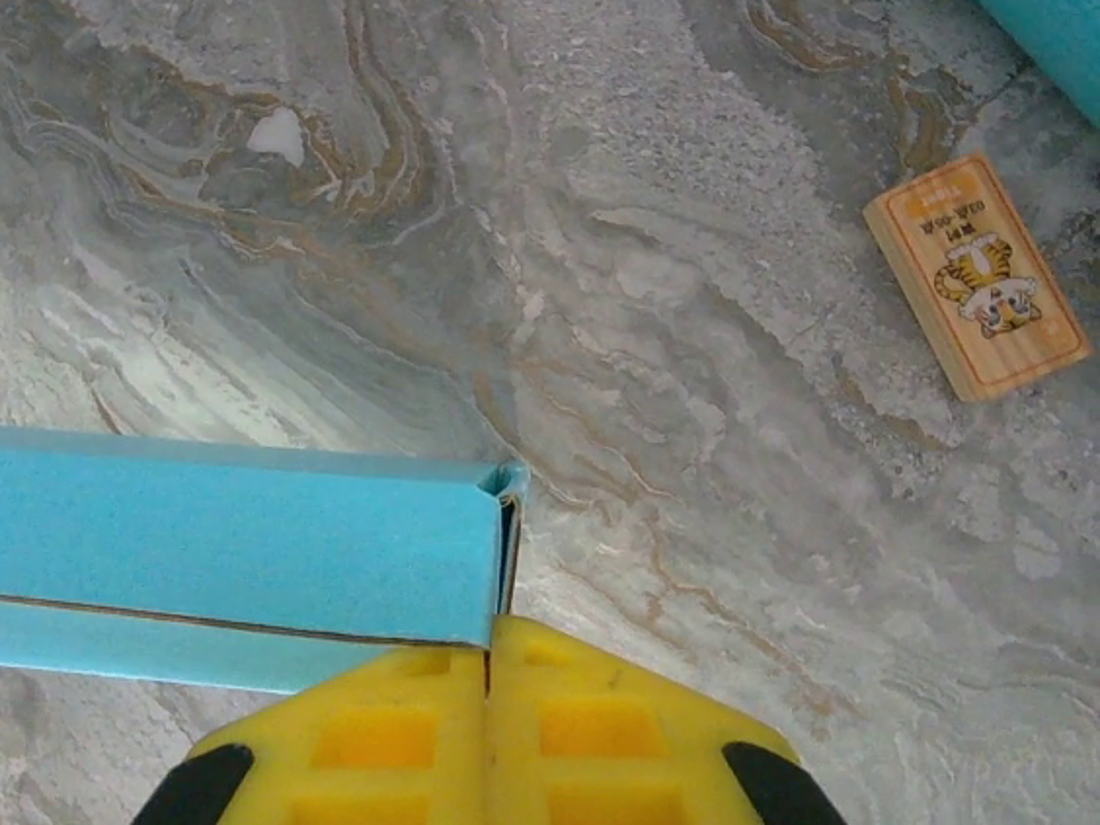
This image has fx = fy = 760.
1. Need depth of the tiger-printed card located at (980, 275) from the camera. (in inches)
It's 7.7 in away.
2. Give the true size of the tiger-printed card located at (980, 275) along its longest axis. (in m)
That's around 0.060 m.
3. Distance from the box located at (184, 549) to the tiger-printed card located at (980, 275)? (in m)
Best guess: 0.201 m.
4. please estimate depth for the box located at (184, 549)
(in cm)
Around 9.8 cm.
